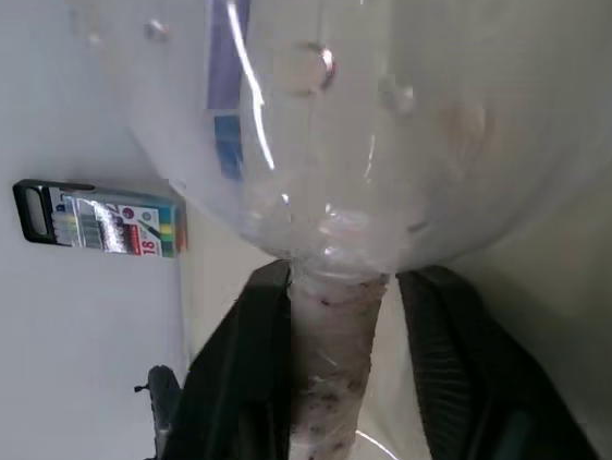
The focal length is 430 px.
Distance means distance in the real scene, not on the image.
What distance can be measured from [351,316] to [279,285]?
1.4 centimetres

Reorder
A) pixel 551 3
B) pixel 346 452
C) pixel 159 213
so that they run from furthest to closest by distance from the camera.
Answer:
pixel 159 213 > pixel 346 452 > pixel 551 3

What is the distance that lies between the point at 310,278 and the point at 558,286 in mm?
42

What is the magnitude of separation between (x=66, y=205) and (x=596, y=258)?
546 mm

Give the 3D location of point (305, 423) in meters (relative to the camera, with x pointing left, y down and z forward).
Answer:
(0.000, 0.038, 0.083)

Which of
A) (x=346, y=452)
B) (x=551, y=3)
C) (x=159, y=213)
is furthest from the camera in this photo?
(x=159, y=213)

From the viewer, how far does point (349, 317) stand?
7.6cm

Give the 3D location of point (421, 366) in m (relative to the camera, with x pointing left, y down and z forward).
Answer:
(-0.020, 0.024, 0.074)

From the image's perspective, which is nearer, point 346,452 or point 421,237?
point 421,237

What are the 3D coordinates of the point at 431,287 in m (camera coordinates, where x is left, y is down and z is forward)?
(-0.022, 0.010, 0.075)

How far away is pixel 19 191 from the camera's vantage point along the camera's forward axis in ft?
1.63

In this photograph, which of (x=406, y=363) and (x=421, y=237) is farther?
(x=406, y=363)

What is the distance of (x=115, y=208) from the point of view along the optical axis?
0.48m

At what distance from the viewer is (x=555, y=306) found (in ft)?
0.24

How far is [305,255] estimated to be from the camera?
7.4 centimetres

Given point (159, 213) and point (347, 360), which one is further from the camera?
point (159, 213)

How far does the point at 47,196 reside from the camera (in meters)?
0.50

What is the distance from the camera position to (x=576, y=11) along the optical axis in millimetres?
60

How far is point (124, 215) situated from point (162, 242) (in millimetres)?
52

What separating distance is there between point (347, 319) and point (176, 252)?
1.495 feet

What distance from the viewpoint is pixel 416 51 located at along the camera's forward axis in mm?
65

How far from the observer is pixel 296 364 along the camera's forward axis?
0.263ft
